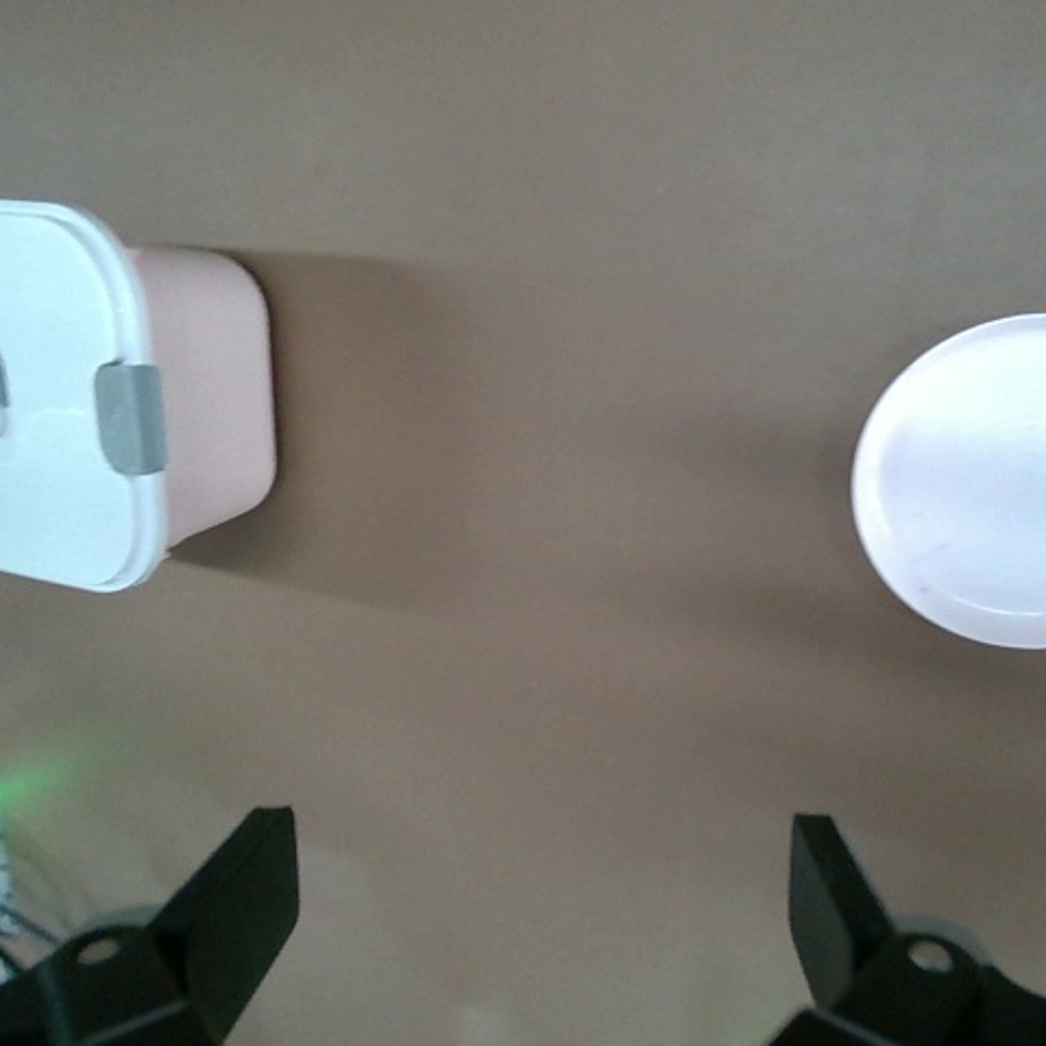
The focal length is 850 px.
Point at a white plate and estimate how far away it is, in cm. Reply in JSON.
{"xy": [1044, 467], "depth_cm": 46.0}
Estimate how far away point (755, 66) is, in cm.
46.9
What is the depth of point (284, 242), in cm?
60.6
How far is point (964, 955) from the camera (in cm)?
10.6
